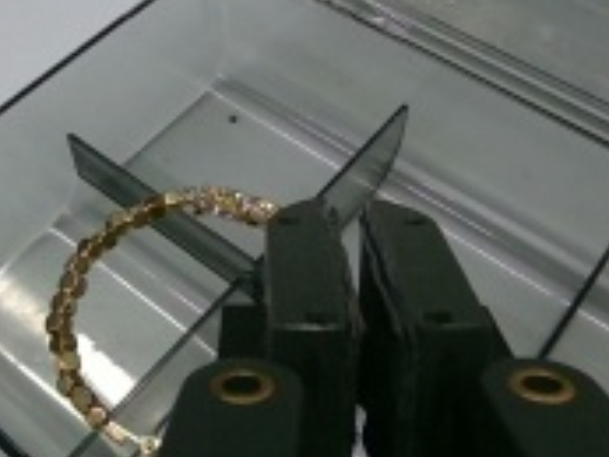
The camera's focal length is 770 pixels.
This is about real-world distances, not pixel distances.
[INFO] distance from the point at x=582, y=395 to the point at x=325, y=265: 0.031 meters
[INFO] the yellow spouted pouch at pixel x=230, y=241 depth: Yellow spouted pouch not found
